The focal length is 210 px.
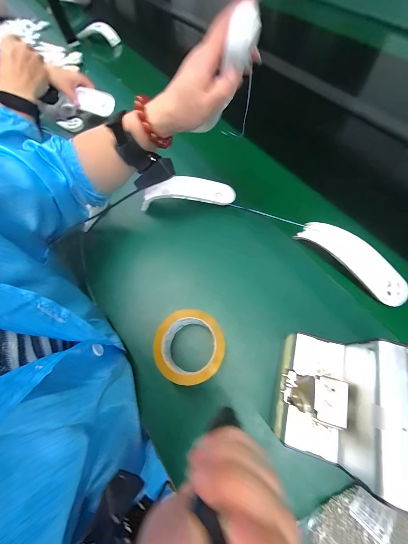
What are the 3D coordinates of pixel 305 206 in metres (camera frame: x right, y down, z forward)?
(0.235, -0.152, 0.497)

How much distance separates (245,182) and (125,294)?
1.321ft

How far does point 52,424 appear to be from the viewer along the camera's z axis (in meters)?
0.193

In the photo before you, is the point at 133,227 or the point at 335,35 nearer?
the point at 133,227

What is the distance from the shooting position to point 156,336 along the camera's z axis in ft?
1.045

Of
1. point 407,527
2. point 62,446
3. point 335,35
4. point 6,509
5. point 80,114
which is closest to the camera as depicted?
point 6,509

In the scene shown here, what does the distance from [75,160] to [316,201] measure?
47.5 cm

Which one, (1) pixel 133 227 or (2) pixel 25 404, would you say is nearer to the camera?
(2) pixel 25 404

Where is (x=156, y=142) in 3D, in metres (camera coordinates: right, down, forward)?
(-0.068, -0.187, 0.308)

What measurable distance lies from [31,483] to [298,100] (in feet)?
3.052

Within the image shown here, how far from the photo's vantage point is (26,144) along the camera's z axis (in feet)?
1.026

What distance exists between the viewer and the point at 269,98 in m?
0.683

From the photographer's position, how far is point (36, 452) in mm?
178

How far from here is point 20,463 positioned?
167 millimetres

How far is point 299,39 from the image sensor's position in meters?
0.883

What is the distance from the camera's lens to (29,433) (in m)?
0.178

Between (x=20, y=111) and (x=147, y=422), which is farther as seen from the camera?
(x=20, y=111)

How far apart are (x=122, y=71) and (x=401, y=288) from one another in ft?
4.066

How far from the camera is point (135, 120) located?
29.0 cm

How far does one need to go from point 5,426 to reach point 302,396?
0.907 ft

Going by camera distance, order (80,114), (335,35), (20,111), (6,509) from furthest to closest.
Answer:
(335,35)
(80,114)
(20,111)
(6,509)

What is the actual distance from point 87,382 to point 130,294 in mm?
213

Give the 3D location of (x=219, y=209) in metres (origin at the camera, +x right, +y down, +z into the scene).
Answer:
(0.034, -0.134, 0.457)
